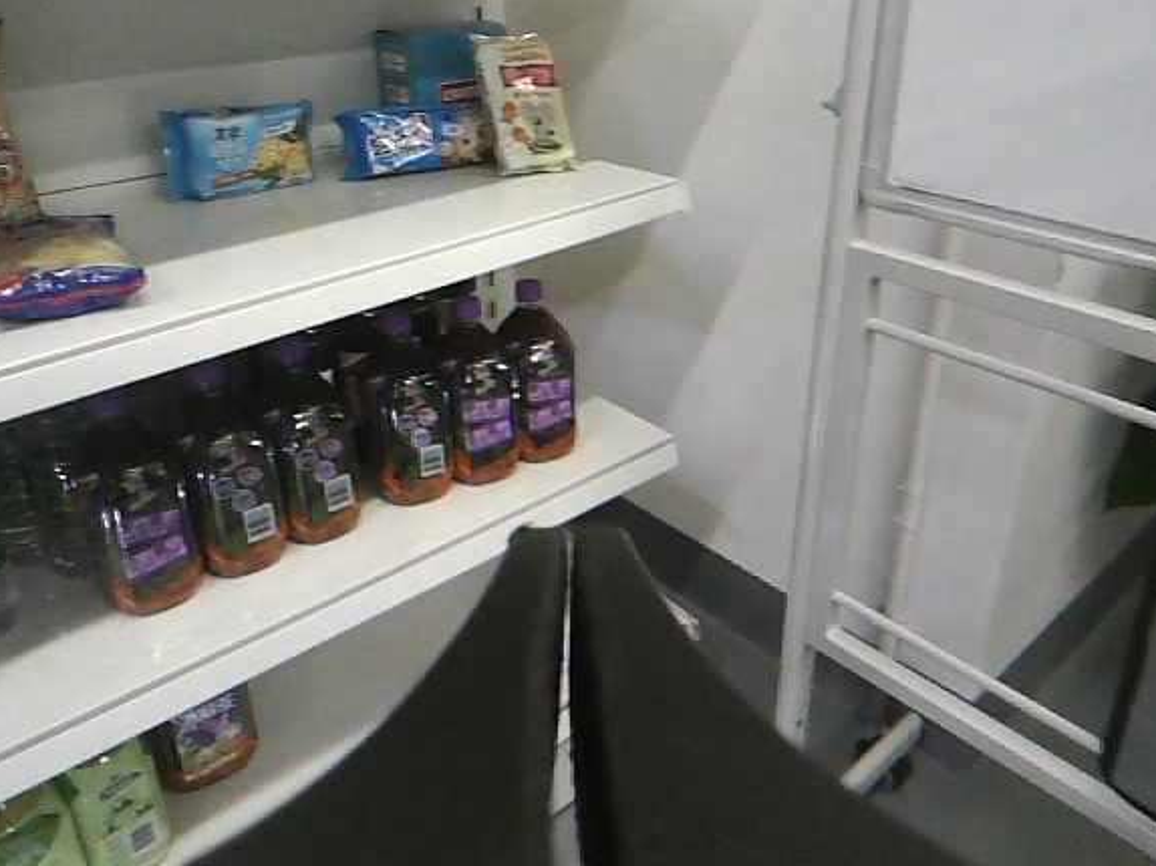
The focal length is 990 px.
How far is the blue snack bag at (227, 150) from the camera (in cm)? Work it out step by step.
Real size ≈ 14.3 cm
Opposite edges: (165, 156), (309, 144)
Apparent size = sqrt((309 - 165)^2 + (156 - 144)^2) = 144 px
Depth = focal length * real size / apparent size = 990 * 14.3 / 144 = 98.3 cm
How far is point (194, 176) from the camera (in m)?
0.985
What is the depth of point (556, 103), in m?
1.099
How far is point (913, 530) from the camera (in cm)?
114.9
